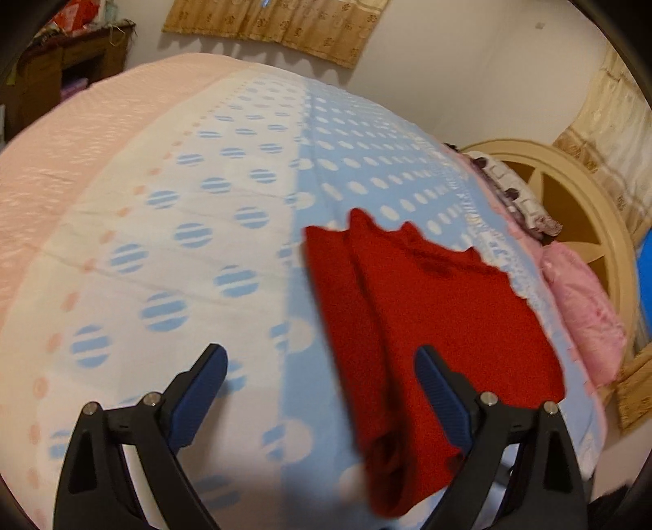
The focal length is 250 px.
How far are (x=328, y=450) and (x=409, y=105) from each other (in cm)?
232.3

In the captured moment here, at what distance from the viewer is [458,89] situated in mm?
1442

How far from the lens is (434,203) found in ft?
1.367

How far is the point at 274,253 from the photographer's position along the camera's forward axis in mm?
203

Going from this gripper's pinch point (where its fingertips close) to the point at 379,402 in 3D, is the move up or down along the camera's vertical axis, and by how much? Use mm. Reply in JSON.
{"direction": "down", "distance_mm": 37}

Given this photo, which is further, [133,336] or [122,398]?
[133,336]

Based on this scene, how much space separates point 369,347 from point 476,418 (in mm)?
91

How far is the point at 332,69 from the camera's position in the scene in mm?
1411

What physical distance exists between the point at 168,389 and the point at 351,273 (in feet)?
0.471

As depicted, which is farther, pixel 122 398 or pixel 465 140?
pixel 465 140

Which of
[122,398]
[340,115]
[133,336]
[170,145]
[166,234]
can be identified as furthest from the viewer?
[340,115]

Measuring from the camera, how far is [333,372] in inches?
6.35

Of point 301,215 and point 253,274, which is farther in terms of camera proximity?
point 301,215

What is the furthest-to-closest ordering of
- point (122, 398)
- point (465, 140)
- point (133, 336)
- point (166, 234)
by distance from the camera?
1. point (465, 140)
2. point (166, 234)
3. point (133, 336)
4. point (122, 398)

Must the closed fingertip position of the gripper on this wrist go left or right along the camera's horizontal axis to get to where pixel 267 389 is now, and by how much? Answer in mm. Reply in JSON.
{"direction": "left", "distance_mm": 30}

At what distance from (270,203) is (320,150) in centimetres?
17.7

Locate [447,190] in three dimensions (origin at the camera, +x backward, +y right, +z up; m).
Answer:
(-0.513, 0.308, 0.211)

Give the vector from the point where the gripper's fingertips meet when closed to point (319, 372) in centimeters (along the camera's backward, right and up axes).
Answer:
(-2.6, 0.1, -2.8)

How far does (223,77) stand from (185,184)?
0.513 m

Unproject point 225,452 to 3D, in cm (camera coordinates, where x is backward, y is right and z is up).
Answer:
(-10.4, -5.0, -9.4)

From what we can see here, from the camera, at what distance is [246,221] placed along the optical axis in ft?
0.691

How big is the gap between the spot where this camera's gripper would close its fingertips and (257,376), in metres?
0.045

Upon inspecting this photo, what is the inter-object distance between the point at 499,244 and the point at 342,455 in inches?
23.53

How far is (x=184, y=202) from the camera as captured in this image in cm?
19.4

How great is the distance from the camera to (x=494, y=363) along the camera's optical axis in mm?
209

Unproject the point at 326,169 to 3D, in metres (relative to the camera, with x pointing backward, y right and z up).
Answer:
(-0.319, 0.011, 0.149)

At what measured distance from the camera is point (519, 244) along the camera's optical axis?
62.5 cm
